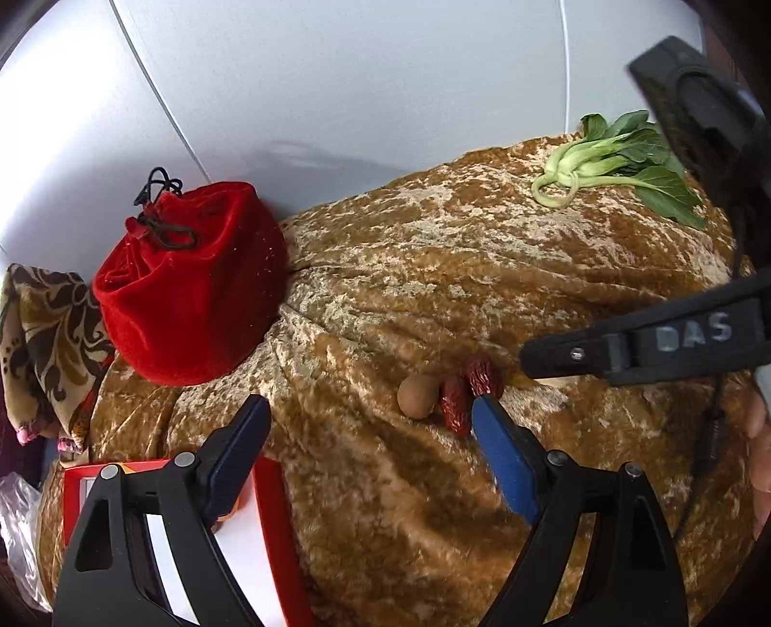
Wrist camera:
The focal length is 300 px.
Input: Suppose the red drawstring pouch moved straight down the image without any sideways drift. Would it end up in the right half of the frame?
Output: No.
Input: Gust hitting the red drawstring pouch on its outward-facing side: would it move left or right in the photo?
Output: Right.
